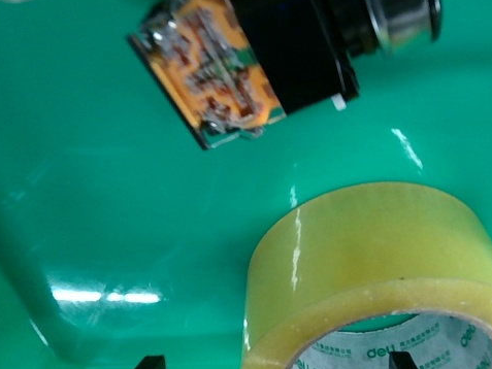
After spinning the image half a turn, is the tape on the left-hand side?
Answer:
yes
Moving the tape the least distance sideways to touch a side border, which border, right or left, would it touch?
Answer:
right
